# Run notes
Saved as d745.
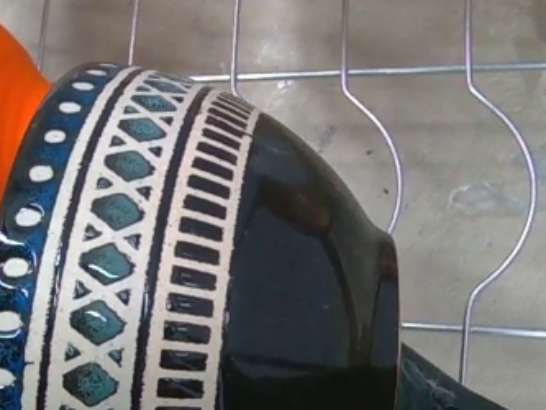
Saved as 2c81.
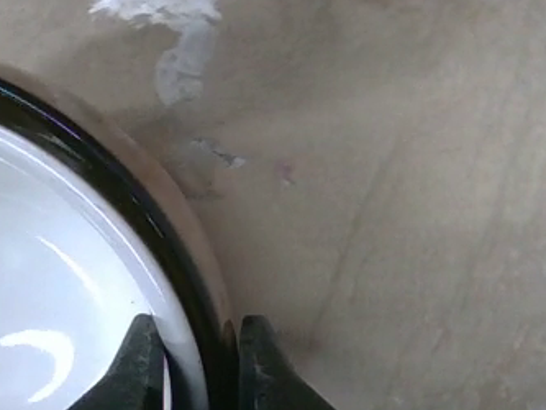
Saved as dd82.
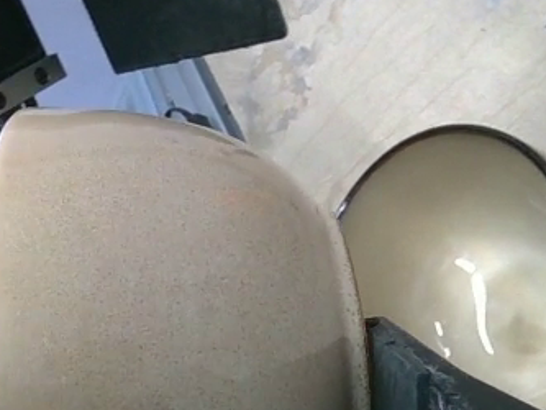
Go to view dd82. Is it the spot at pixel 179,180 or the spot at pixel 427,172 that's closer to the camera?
spot at pixel 179,180
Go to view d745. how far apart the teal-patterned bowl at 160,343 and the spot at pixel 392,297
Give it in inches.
1.8
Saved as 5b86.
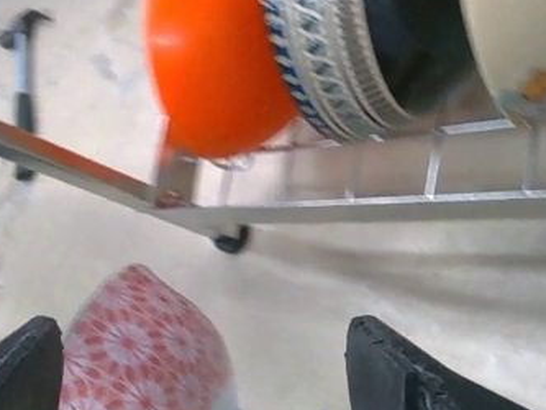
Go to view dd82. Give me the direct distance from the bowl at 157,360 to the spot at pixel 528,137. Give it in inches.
9.9
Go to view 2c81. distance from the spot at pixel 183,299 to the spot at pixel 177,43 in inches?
3.3
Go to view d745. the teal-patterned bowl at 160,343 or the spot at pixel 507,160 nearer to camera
teal-patterned bowl at 160,343
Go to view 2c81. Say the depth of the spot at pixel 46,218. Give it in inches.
6.0
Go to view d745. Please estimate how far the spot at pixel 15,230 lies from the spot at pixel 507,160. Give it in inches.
8.3
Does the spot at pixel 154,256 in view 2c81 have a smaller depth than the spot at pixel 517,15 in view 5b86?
yes
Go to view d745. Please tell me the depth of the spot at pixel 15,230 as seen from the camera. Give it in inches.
3.7
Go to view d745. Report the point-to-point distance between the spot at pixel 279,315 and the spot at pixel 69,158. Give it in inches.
1.5
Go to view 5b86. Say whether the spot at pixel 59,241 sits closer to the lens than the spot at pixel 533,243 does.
no
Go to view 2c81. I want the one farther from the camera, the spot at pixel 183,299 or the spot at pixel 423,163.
spot at pixel 423,163
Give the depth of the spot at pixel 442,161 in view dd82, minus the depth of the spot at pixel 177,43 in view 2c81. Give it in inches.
4.0
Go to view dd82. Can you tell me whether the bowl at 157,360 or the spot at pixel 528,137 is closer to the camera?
bowl at 157,360
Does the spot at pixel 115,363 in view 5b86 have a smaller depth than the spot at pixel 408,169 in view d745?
yes
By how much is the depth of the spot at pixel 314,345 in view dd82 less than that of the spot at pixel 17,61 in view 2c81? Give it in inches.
2.8
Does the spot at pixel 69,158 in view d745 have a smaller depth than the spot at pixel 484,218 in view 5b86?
yes
